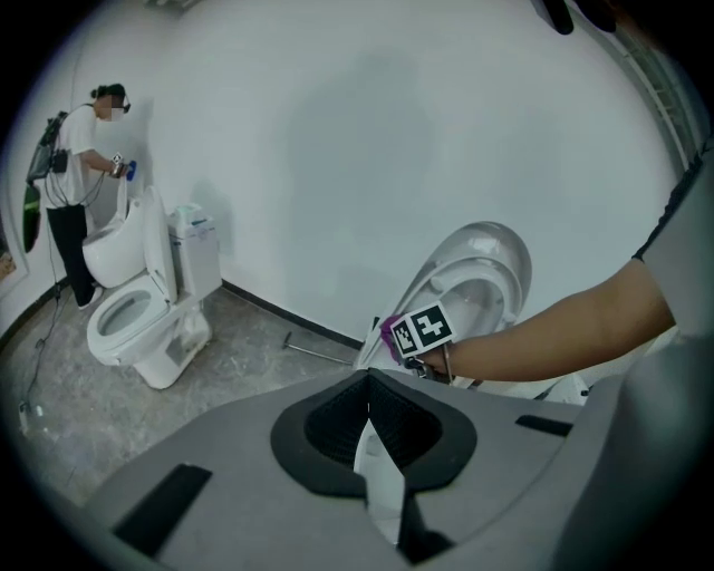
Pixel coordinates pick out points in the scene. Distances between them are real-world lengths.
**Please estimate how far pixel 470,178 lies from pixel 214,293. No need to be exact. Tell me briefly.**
Just about 1751 mm.

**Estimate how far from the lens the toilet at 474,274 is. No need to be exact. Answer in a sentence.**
Its depth is about 368 mm.

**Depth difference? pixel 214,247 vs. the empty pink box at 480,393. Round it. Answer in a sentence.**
I can't see the empty pink box here.

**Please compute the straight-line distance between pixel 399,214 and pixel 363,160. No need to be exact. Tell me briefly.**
Best guess: 270 mm.

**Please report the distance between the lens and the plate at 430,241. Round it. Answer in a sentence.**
No plate in view, so I can't say.

